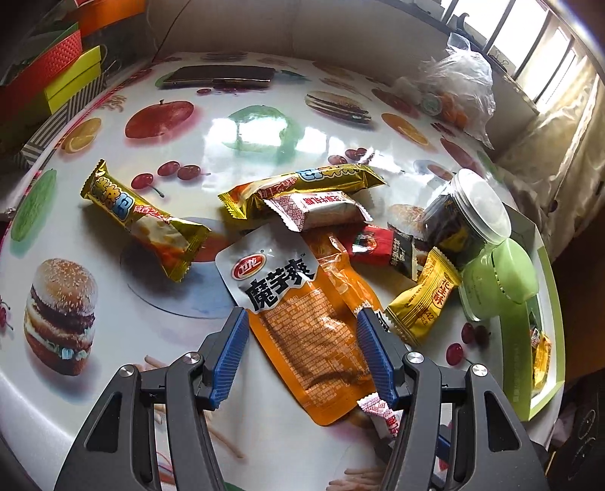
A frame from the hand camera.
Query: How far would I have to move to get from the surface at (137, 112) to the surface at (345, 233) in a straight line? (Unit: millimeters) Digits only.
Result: 281
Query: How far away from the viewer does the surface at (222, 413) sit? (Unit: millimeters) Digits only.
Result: 100
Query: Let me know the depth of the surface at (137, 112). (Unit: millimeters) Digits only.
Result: 191
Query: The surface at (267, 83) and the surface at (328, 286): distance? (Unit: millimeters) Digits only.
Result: 286
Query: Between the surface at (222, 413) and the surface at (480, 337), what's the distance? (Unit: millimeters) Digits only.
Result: 209
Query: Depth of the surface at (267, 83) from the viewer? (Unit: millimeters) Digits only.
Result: 253
